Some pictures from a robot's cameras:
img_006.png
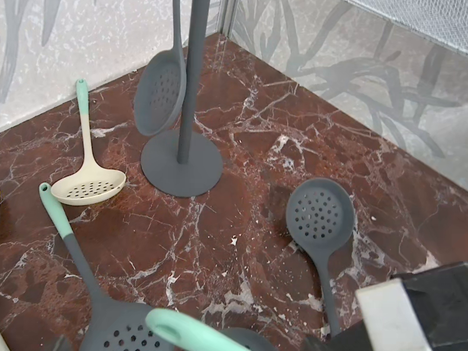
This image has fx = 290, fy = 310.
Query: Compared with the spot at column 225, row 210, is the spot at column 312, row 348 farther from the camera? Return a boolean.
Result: False
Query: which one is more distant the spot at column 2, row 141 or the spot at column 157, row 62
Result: The spot at column 2, row 141.
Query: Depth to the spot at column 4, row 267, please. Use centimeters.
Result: 32.1 cm.
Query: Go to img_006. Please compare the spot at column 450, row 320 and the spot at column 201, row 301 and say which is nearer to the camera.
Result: The spot at column 450, row 320.
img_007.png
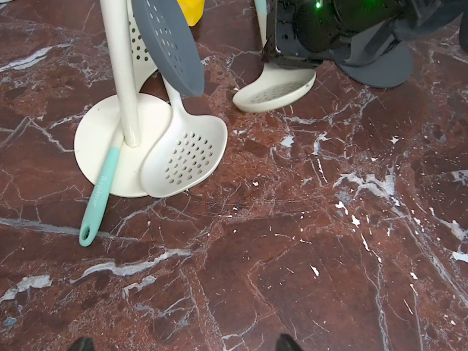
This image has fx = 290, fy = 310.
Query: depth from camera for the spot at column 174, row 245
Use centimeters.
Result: 31.1 cm.
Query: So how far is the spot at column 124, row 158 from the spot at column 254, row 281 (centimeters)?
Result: 19.9 cm.
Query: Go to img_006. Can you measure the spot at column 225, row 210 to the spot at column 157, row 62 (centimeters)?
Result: 22.3 cm.
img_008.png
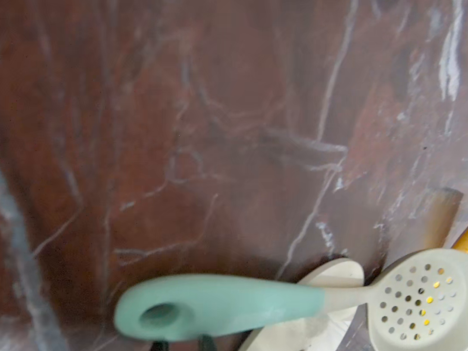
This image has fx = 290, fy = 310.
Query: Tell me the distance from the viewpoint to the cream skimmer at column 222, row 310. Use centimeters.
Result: 10.7 cm.
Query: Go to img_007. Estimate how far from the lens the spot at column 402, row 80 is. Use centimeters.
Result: 50.0 cm.
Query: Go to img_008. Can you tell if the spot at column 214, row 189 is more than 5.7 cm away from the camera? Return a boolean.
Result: True
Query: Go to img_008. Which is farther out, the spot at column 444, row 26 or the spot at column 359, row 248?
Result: The spot at column 359, row 248.
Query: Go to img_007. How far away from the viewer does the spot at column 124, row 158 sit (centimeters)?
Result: 33.2 cm.
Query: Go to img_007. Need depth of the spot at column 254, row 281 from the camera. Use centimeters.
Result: 31.7 cm.
